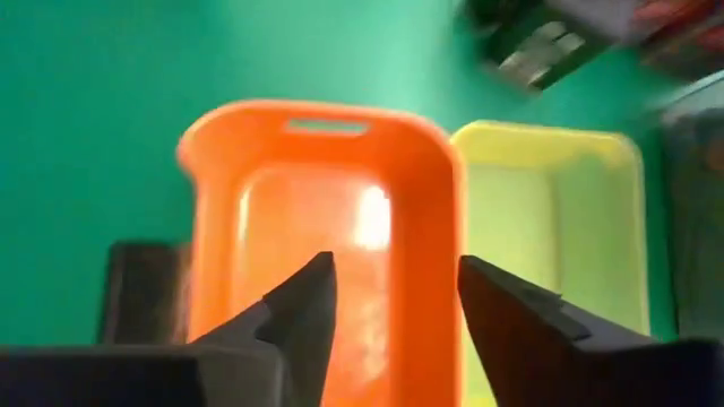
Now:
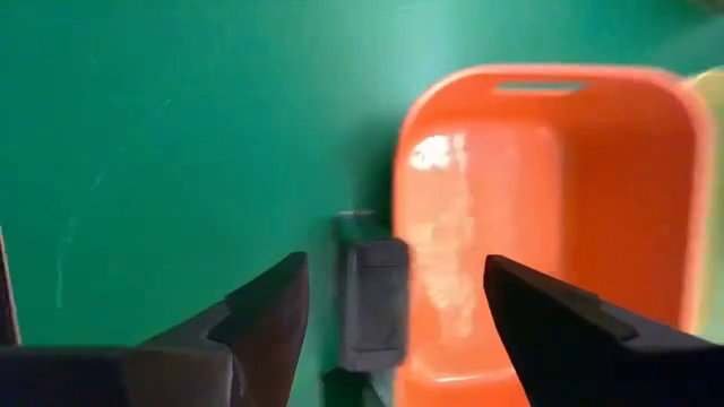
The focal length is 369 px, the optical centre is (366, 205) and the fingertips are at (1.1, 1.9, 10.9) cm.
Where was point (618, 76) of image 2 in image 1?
[384, 117]
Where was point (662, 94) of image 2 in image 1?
[422, 134]
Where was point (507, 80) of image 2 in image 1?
[290, 118]
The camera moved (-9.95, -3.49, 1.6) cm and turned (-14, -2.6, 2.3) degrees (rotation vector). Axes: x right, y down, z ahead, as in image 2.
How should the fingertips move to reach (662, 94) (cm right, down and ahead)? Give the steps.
Same point in image 1: (422, 134)
Lens distortion: small
With the camera's turn undone = (422, 134) rotated by (14, 2.6, -2.3) degrees = (440, 30)
Shift in x = 440 - 662 = -222 px
Pixels from centre = 440 - 366 = 74 px
Depth = (focal length * move right - pixels from centre * move ahead) / shift = (369 * (-9.95) - 74 * 1.6) / (-222) = (-3671.55 - 118.4) / (-222) = -3789.95 / (-222) = 17.1 cm
Right of the camera ~ 13.9 cm
Down from the camera ~ -5.2 cm
From the fingertips = (right, down, depth) - fingertips = (13.9, -5.2, 17.1) - (1.1, 1.9, 10.9) = (12.8, -7.1, 6.2) cm
Between the fingers? no
